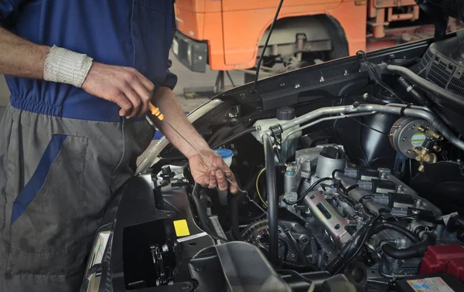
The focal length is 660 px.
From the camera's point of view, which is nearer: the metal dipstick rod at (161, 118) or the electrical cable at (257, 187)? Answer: metal dipstick rod
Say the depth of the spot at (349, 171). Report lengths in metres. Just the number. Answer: 1.63
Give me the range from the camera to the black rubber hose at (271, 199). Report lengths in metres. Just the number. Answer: 1.38
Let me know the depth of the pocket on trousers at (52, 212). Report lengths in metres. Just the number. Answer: 1.46
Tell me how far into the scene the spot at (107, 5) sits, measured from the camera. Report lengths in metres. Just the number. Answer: 1.44
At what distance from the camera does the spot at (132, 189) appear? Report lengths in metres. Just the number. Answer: 1.58
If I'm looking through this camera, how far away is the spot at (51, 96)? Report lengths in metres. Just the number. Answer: 1.44
